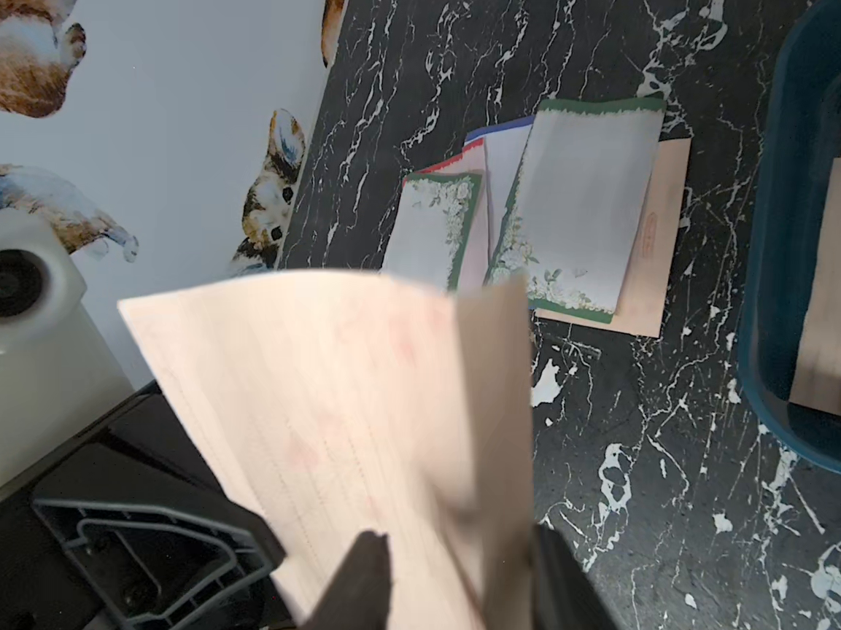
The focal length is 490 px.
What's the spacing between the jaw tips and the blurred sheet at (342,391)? Something like 3.8 cm.
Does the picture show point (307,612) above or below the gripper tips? In the picture, point (307,612) is below the gripper tips.
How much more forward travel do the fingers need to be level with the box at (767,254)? Around 18.3 cm forward.
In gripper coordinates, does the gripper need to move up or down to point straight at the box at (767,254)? In the end effector's frame, the vertical direction toward the box at (767,254) is down.
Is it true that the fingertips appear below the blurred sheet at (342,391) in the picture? Yes.
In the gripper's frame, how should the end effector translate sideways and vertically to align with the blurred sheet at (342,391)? Move 2.5 cm to the left and 2.2 cm up.
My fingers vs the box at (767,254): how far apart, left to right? Estimate: 16.6 cm to the right.
